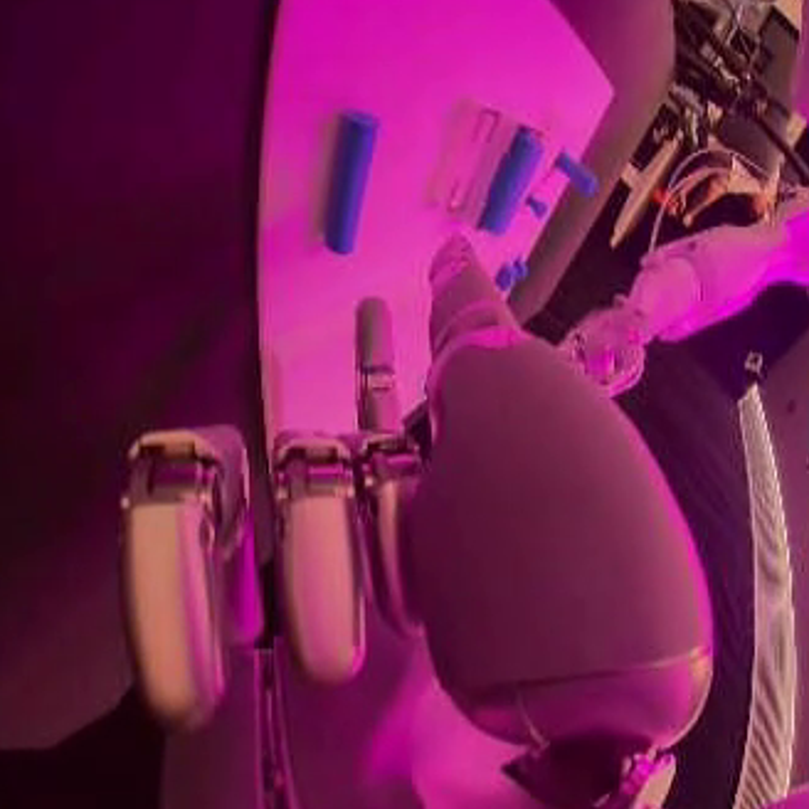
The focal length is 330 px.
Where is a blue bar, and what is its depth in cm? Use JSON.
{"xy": [351, 178], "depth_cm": 11.7}
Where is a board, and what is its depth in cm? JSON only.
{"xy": [403, 28], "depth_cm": 10.0}
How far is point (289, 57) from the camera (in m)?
0.080
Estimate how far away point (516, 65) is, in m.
0.160
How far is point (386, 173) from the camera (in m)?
0.149
